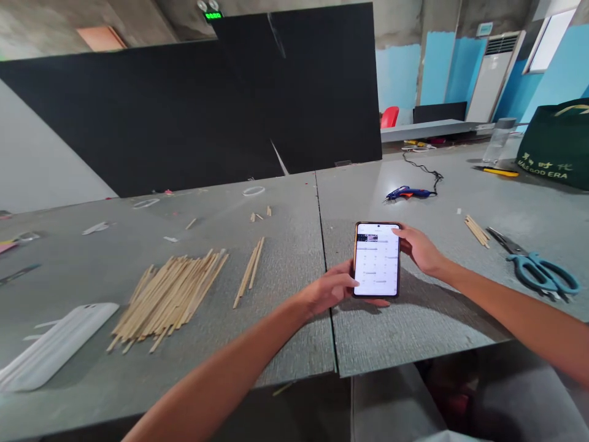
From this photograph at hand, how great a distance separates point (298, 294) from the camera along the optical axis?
1.044 ft

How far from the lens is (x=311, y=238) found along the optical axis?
535 mm

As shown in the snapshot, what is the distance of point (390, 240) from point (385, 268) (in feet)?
0.20

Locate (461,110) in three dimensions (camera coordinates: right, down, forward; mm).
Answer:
(3291, -2996, 3229)

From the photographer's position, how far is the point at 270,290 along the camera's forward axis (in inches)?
17.27

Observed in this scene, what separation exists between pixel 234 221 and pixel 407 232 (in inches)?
22.67

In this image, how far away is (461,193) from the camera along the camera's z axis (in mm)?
510

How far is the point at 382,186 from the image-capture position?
66.5cm

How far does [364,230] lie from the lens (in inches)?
12.56

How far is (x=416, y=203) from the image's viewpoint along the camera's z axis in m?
0.53

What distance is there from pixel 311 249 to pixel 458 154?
0.89m

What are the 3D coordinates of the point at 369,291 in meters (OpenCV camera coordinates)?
(0.118, 0.153, 0.306)

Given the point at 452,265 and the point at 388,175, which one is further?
the point at 388,175

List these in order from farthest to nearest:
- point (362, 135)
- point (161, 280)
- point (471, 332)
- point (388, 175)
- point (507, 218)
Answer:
point (362, 135) → point (388, 175) → point (161, 280) → point (507, 218) → point (471, 332)

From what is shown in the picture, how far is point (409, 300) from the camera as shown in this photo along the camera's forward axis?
1.006 ft

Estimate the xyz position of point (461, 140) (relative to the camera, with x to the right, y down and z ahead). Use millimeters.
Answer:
(911, -605, 894)

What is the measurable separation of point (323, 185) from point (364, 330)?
0.65 metres

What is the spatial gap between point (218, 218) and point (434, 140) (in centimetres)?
116.4

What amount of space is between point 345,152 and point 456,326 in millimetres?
889

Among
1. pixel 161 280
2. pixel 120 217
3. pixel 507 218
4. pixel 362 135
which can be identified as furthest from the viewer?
pixel 120 217

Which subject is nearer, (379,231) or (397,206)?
(379,231)

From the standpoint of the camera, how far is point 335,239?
504mm

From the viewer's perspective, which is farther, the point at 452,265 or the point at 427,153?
the point at 427,153
